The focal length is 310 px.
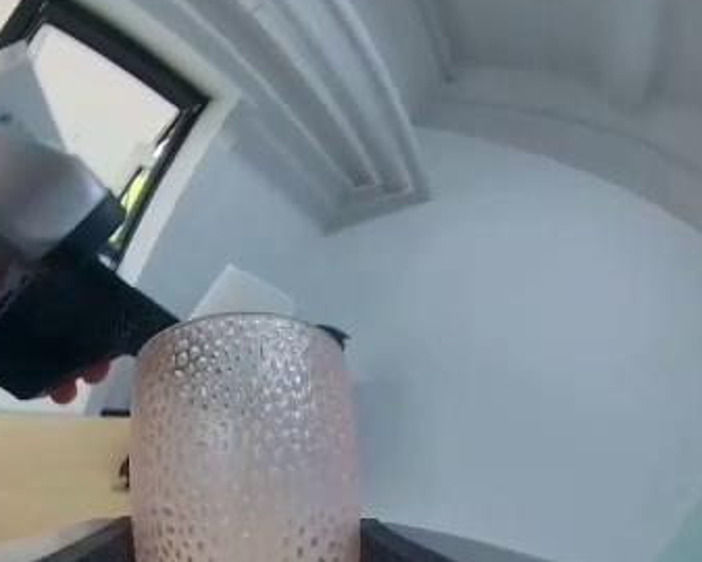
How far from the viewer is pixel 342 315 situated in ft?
6.27

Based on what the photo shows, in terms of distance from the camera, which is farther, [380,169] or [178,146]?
[380,169]

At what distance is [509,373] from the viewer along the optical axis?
1.46m

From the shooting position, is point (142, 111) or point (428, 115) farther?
point (428, 115)

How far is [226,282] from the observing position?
0.39m

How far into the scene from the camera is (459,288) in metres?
1.72

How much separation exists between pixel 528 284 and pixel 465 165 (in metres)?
0.81

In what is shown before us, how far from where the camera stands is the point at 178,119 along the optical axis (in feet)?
4.74

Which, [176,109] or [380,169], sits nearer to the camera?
[176,109]

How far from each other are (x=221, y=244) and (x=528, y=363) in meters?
1.61

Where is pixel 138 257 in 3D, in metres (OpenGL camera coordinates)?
(-0.972, 0.164, -1.282)

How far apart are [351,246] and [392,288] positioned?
40.6 cm

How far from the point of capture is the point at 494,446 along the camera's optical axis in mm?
1346

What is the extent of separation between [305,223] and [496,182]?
114.1 cm

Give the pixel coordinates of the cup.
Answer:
(242, 506)

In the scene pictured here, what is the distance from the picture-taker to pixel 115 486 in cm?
30.8

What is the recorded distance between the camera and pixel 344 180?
216.0 centimetres

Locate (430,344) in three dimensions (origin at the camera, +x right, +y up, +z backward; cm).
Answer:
(41.2, -31.0, -165.5)
